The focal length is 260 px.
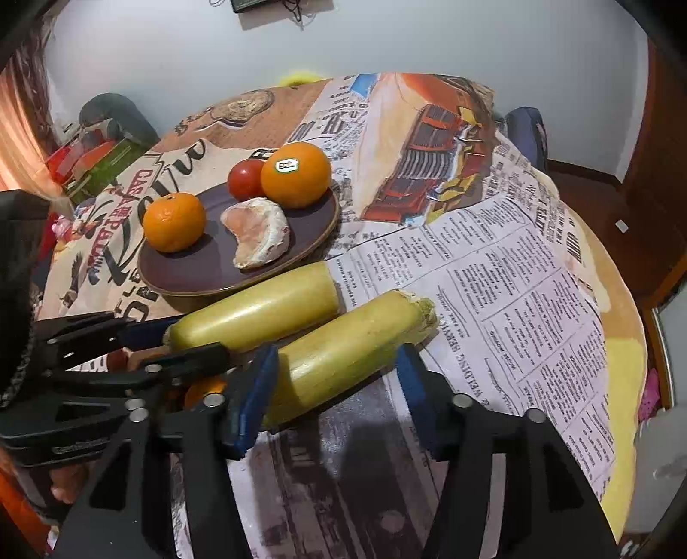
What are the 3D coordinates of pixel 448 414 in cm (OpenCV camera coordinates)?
(3.5, 4.0, 6.9)

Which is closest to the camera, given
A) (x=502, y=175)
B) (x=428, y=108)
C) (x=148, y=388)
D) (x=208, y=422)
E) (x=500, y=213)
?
(x=208, y=422)

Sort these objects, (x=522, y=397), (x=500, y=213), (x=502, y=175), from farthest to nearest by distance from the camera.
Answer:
(x=502, y=175)
(x=500, y=213)
(x=522, y=397)

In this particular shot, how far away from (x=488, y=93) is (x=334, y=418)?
649mm

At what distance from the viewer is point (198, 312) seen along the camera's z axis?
6.02 inches

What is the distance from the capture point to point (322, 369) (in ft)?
0.395

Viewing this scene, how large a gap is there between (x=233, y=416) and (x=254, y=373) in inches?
0.90

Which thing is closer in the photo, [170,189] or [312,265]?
[312,265]

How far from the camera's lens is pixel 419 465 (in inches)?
4.23

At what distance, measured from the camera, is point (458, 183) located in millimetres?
227

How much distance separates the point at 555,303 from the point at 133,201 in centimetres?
53.8

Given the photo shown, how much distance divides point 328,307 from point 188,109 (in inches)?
59.48

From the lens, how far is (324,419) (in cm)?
13.3

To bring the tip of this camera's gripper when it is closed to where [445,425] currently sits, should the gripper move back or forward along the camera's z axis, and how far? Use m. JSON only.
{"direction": "back", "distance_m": 0.063}

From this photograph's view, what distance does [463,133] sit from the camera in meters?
0.278

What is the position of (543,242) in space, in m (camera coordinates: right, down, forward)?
(0.170, -0.034, 0.167)

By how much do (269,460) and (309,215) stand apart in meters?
0.195

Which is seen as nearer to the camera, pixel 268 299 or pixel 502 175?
pixel 268 299

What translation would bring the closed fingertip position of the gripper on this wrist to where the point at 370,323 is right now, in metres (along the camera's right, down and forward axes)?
(0.016, -0.018, 0.000)

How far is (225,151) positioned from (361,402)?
1.316 ft

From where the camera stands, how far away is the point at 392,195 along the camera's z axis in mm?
233

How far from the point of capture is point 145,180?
0.353 meters

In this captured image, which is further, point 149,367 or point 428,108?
point 428,108

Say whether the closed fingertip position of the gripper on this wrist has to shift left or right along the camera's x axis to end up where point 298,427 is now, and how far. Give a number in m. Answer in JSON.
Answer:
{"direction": "left", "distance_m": 0.022}

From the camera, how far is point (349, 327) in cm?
13.0

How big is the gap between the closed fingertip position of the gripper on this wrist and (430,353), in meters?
0.056

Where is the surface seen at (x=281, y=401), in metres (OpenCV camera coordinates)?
(-0.026, 0.056, 0.117)
